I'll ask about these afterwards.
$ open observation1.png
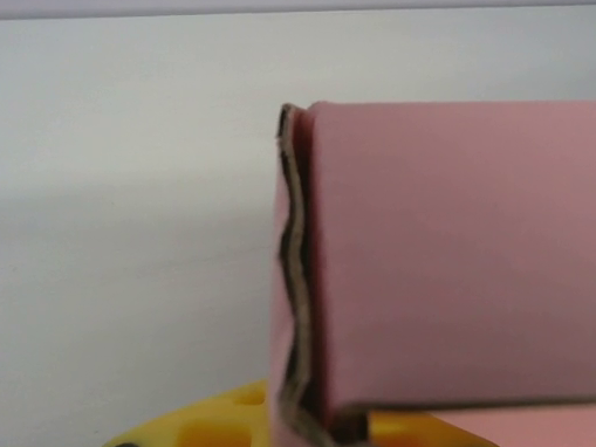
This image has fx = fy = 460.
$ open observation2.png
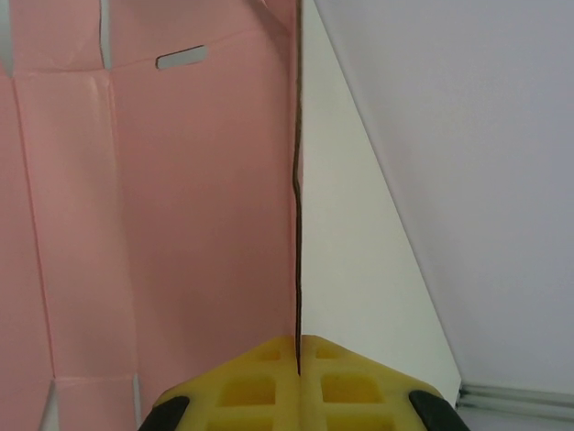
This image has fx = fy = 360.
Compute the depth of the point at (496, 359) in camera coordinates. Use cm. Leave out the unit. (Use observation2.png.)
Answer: 52.0
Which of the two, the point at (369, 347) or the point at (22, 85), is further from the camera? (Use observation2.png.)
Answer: point at (369, 347)
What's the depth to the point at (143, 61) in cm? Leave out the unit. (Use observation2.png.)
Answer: 24.7
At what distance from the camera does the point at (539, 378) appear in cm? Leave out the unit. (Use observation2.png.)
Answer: 49.6
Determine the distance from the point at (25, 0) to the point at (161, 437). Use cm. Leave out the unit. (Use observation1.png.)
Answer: 46.8
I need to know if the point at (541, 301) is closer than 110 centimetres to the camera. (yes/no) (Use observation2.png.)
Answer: Yes
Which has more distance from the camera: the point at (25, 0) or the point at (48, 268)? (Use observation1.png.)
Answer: point at (25, 0)
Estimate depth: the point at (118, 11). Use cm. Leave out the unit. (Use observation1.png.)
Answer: 43.2
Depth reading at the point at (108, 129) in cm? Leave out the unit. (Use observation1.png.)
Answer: 31.9
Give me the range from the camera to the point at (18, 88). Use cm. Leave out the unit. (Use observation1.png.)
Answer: 33.6
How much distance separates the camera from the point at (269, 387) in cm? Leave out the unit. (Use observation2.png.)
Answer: 7.2
